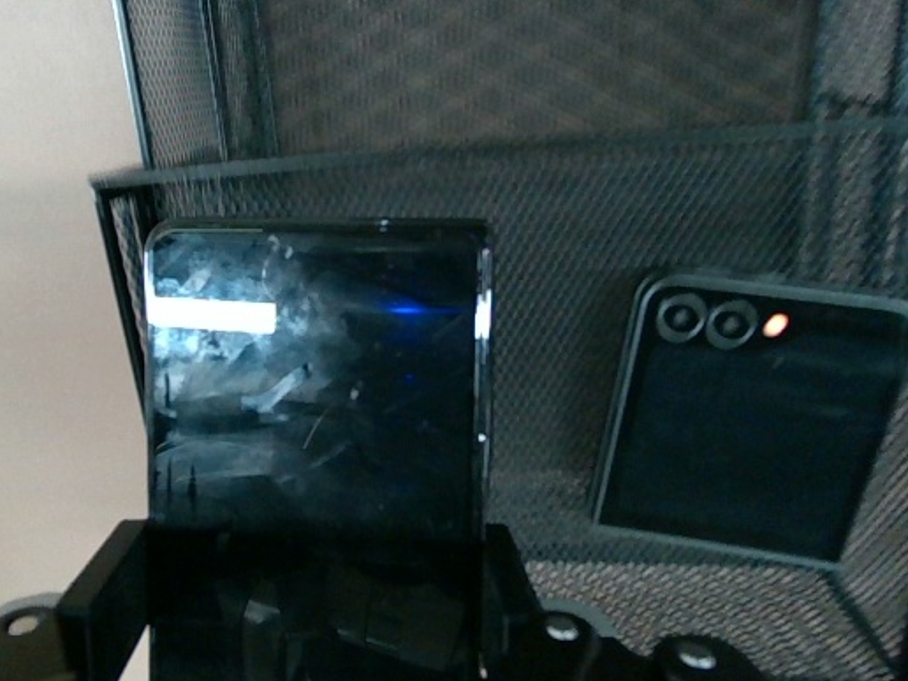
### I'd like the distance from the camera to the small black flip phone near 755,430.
19.0 cm.

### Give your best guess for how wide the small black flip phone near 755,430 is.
7.3 cm.

